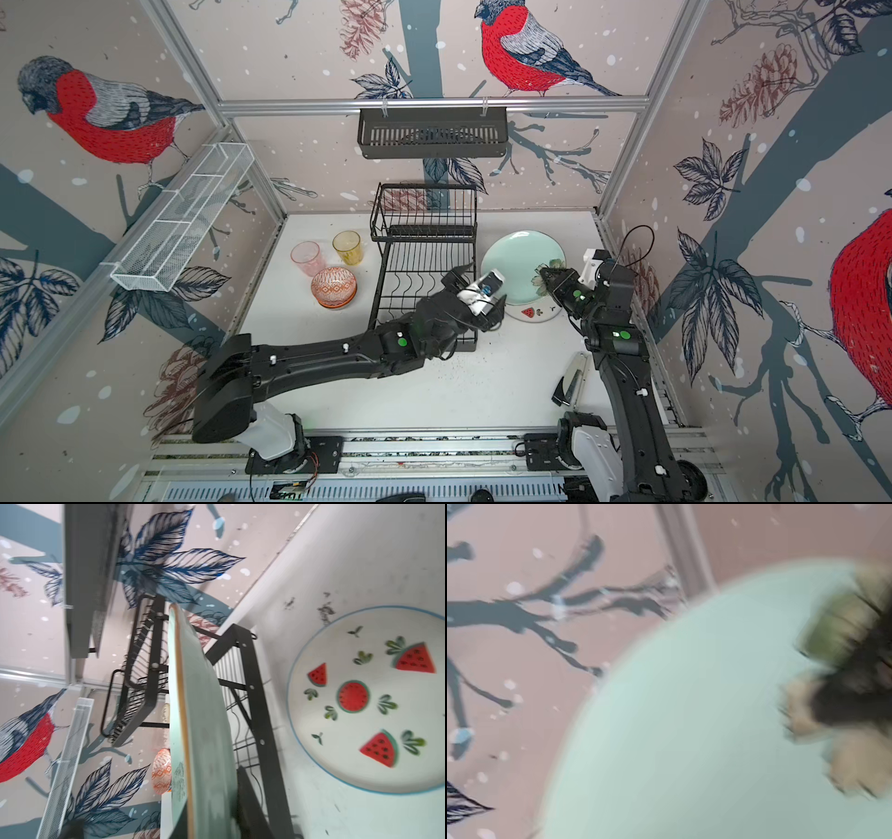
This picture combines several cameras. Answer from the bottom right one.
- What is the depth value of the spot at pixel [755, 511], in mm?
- 630 mm.
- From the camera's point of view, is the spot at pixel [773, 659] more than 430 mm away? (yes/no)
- No.
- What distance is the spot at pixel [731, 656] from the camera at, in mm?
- 224 mm.
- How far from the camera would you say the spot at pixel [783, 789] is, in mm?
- 180 mm.
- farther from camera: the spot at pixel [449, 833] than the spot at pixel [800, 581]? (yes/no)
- Yes.
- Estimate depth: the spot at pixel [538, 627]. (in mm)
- 626 mm.
